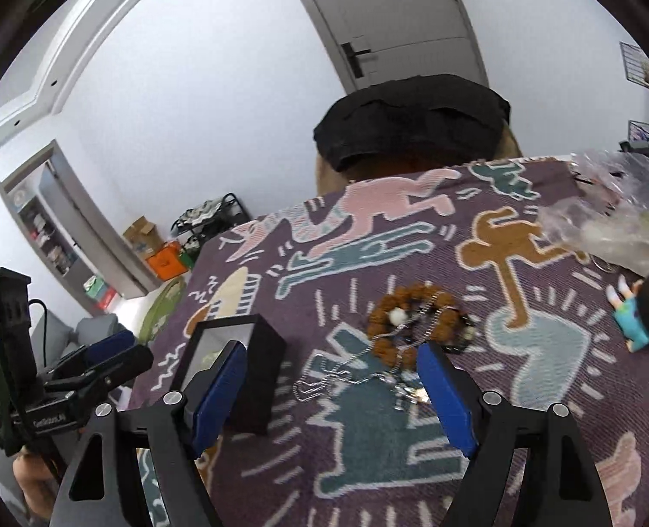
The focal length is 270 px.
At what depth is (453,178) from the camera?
1.253 feet

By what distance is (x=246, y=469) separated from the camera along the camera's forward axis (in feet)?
0.629

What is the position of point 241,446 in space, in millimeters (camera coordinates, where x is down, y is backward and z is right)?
(185, -214, -86)

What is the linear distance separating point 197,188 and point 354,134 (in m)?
1.707

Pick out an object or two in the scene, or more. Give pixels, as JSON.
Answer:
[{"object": "brown bead bracelet", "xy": [413, 323]}, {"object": "silver chain", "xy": [326, 379]}]

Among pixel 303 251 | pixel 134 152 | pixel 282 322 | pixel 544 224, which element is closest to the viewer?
pixel 544 224

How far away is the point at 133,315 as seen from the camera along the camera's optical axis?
2296 mm

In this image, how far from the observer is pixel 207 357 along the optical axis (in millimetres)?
286

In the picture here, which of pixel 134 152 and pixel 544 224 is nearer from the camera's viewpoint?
pixel 544 224

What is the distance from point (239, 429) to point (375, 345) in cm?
16.1

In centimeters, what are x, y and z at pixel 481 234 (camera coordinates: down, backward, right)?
(-3.9, -29.4, 19.9)

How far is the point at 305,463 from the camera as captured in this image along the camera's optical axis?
0.184 m

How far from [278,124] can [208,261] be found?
130.5 cm

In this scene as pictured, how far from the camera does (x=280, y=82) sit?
1.311 meters

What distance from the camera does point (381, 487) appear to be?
0.146 meters

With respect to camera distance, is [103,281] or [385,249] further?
[103,281]

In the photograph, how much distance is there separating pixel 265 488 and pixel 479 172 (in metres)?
0.510

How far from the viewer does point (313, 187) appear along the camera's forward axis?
179.3 centimetres
